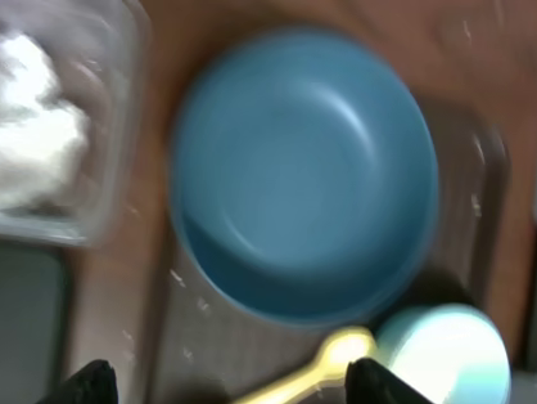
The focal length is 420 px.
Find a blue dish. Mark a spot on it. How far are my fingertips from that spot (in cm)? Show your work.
Where the fingertips would meet: at (224, 380), depth: about 9.5 cm
Blue dish: at (306, 184), depth: about 33.8 cm
Ahead = object depth - fingertip depth = 33.8 - 9.5 = 24.3 cm
Right of the fingertips: about 6.4 cm
Down from the fingertips: about -7.2 cm
Distance = sqrt(ahead^2 + right^2 + down^2) = sqrt(24.3^2 + 6.4^2 + (-7.2)^2) = 26.1 cm
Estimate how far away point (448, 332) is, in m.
0.363
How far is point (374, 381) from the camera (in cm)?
7.9
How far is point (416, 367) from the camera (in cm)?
36.7
